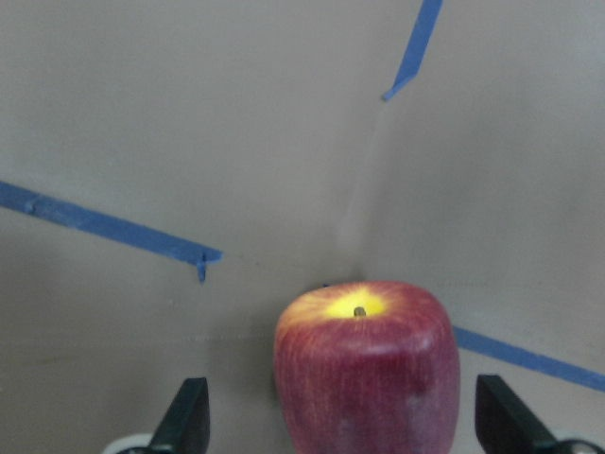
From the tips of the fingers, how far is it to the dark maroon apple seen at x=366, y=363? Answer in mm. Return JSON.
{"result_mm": 17}
